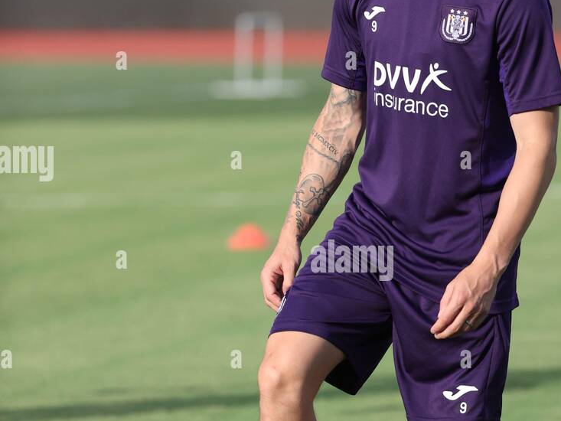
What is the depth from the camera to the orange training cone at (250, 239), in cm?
2392.2
